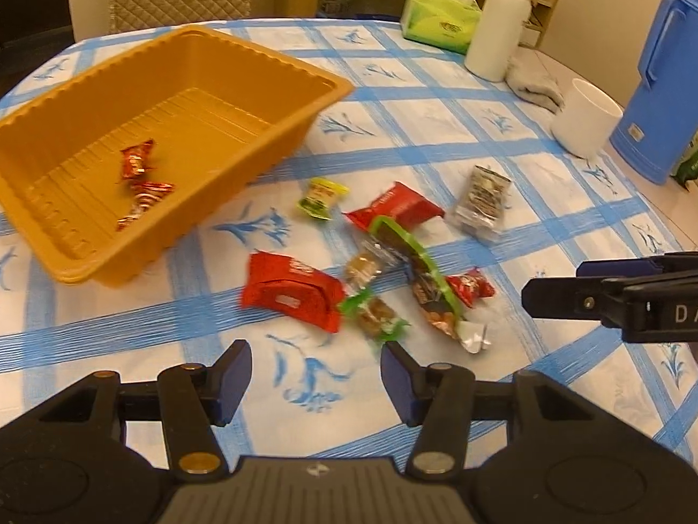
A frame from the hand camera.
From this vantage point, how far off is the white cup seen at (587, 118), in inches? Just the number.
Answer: 15.6
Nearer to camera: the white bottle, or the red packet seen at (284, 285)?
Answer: red packet
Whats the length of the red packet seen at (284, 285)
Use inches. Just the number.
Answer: 2.3
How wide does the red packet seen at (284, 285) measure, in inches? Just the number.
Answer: 1.3
